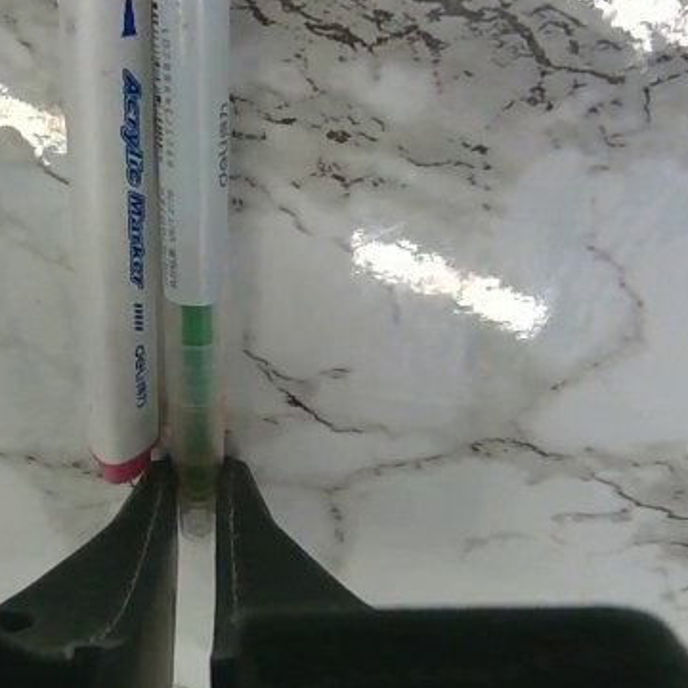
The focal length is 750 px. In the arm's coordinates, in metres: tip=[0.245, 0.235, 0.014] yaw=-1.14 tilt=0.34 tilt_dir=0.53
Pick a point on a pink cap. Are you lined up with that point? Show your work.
Pink cap: pixel (119, 473)
Going straight down, the gripper lands at: (201, 479)
Gap right in the picture ≈ -0.014 m
Gap up in the picture ≈ 0.011 m
Picture right, in the arm's axes = (cos(yaw), sin(yaw)) = (cos(-1.14), sin(-1.14)) = (0.418, -0.909)
Picture up, in the arm's axes = (-sin(yaw), cos(yaw)) = (0.909, 0.418)
Move = gap right * picture right + gap up * picture up = -0.014 * (0.418, -0.909) + 0.011 * (0.909, 0.418) = (0.004, 0.017) m
Goal = tip + move = (0.245, 0.235) + (0.004, 0.017) = (0.249, 0.252) m
Distance to move = sqrt(0.004^2 + 0.017^2) = 0.017 m
Lined up (within 0.02 m)? 0.017 < 0.02, so yes
